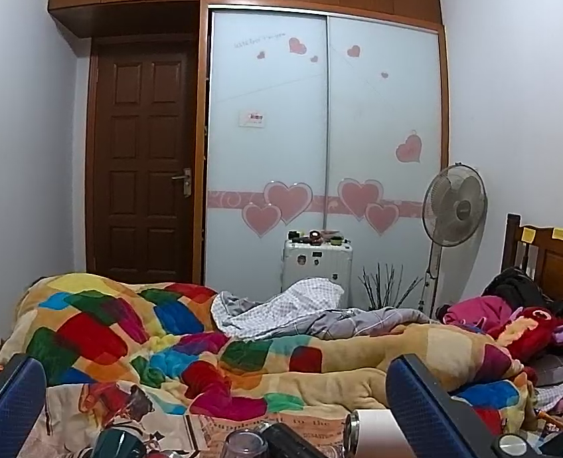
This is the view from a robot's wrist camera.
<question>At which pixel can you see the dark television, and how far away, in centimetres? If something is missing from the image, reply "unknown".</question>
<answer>unknown</answer>
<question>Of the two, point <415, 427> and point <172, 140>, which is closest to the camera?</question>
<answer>That's point <415, 427>.</answer>
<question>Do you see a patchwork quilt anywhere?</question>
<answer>Yep.</answer>
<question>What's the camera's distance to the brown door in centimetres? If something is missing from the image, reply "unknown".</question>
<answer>287 centimeters.</answer>
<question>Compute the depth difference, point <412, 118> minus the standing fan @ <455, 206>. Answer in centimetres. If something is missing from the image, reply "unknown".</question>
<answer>About 47 centimeters.</answer>
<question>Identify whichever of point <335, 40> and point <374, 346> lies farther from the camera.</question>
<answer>Point <335, 40>, I'd say.</answer>
